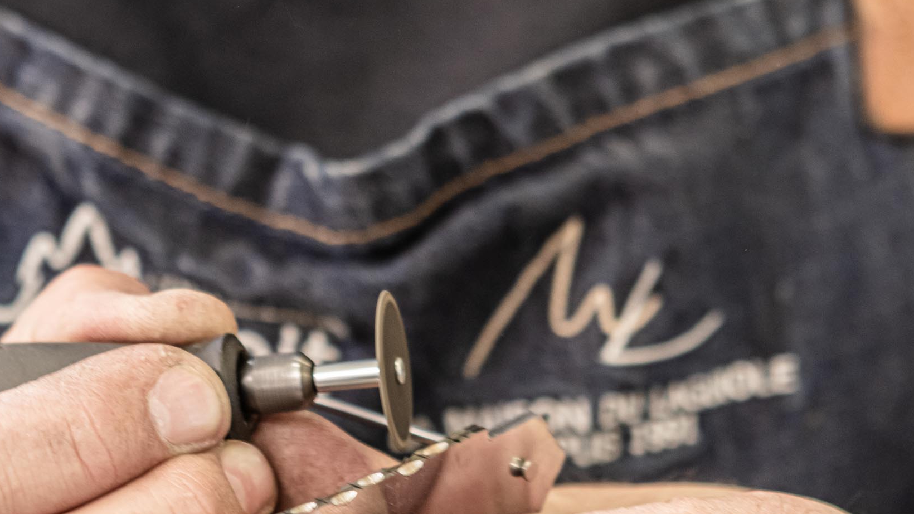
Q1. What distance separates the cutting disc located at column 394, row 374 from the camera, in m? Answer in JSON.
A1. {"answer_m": 0.430}

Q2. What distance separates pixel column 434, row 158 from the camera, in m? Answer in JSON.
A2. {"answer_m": 0.582}

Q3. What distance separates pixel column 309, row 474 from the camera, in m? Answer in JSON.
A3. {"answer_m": 0.452}

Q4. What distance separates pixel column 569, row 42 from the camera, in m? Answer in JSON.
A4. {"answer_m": 0.607}

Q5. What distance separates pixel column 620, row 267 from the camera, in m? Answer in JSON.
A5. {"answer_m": 0.595}

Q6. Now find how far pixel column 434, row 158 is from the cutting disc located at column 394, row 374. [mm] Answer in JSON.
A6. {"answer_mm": 160}

